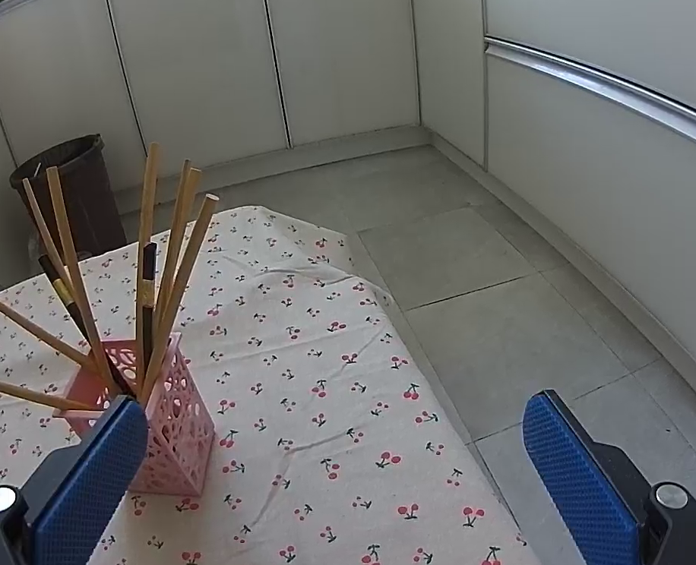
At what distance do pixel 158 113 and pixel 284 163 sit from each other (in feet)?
1.318

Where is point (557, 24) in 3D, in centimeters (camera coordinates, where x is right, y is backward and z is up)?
(35.6, -64.5, 43.0)

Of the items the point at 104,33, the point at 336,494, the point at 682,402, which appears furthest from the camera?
the point at 104,33

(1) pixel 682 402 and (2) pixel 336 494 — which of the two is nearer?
(2) pixel 336 494

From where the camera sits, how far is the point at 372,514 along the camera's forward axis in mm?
292

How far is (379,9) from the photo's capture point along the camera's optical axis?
1135mm

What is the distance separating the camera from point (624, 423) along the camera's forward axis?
589mm

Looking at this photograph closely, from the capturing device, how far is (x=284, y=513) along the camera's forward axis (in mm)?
298

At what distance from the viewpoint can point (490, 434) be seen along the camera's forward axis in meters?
0.622

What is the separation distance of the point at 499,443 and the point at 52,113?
130.4cm

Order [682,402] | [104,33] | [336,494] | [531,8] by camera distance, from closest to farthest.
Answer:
[336,494]
[682,402]
[531,8]
[104,33]

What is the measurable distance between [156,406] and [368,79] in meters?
1.206

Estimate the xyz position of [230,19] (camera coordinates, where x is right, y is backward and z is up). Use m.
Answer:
(-0.302, -1.052, 0.682)

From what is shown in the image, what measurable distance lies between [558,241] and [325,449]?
768mm

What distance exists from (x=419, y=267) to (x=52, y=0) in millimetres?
1146

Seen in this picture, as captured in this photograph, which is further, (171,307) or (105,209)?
(105,209)

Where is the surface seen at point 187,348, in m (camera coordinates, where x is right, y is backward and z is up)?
(-0.157, -0.439, -0.065)

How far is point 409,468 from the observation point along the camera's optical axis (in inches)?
12.50

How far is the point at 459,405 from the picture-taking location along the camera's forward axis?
2.199 ft

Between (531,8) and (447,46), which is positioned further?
(447,46)

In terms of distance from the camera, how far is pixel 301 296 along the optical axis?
1.603 feet

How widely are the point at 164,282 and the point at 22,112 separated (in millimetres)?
1162

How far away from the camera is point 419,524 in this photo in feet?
0.925
